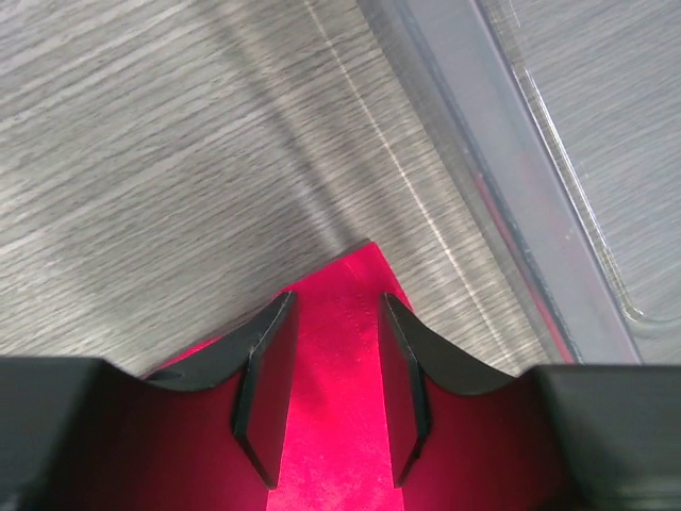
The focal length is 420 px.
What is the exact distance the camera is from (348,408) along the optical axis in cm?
16.1

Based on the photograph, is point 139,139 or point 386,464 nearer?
point 139,139

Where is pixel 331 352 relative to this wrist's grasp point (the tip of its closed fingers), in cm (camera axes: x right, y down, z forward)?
(-0.1, 1.9, 0.6)

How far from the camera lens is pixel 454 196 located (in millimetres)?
153

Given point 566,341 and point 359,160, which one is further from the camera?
point 566,341

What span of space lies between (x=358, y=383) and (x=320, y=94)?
0.348ft

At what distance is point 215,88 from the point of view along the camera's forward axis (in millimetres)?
136

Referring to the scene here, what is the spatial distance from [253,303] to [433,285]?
0.07 metres

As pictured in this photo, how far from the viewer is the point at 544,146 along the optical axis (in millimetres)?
154

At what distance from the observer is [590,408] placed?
33mm

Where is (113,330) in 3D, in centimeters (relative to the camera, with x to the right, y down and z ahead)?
(-8.1, 2.7, 14.6)

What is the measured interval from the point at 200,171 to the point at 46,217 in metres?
0.05

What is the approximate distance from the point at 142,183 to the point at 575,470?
0.14 meters

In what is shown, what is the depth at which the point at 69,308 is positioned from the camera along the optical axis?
0.468ft

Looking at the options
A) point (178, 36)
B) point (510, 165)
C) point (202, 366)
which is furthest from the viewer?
point (510, 165)

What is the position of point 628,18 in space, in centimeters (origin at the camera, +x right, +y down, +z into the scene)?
(10.3, -8.5, 14.9)

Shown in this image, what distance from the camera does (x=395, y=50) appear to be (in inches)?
5.54

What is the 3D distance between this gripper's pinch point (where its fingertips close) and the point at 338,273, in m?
0.01

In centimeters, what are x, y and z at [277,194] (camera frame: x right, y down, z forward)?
(-2.3, -2.1, 14.5)

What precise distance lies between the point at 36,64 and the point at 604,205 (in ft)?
0.67

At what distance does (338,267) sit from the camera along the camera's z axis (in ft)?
0.49

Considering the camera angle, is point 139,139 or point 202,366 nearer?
point 202,366

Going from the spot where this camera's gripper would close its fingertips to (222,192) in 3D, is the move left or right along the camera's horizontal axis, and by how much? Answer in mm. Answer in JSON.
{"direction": "left", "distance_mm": 38}

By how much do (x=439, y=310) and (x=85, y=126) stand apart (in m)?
0.14

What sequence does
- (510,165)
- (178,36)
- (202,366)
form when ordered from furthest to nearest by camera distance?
(510,165) > (178,36) > (202,366)

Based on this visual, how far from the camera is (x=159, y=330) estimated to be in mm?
148

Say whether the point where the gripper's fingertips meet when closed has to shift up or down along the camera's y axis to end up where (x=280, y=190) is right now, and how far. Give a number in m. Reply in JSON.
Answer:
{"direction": "up", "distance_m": 0.040}
